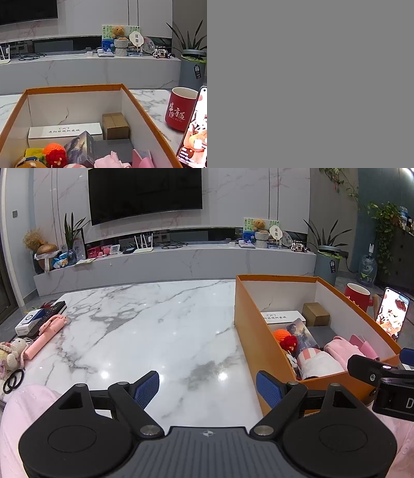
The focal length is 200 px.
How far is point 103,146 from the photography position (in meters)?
0.351

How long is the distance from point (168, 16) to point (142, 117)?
1939mm

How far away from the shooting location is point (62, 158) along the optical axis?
0.965 ft

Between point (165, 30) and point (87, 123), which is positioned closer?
point (87, 123)

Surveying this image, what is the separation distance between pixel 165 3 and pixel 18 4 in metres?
1.425

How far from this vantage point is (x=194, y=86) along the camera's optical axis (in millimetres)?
1721

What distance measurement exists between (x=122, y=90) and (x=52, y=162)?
0.712 ft

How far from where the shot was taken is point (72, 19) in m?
1.892

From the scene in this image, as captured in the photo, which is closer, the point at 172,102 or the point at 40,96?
the point at 40,96

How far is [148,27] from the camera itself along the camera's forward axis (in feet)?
6.562

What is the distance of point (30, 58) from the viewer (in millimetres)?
1865

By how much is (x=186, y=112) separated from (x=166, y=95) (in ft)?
0.853

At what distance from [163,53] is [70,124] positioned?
1.683 m

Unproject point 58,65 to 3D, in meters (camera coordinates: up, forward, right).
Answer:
(0.172, 1.778, -0.394)

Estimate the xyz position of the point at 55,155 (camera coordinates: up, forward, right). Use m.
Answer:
(-0.111, 0.294, -0.073)

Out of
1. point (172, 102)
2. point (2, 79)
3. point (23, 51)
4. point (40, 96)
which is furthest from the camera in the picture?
point (23, 51)

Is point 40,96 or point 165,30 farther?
point 165,30

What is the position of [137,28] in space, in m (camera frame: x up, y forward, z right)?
(0.564, 1.973, 0.349)

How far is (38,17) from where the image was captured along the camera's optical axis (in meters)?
1.760

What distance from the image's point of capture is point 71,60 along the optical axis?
177.9cm

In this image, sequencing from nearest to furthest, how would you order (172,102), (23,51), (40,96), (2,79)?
(40,96), (172,102), (2,79), (23,51)

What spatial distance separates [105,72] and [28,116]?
1473 millimetres

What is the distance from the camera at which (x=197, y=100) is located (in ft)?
1.030
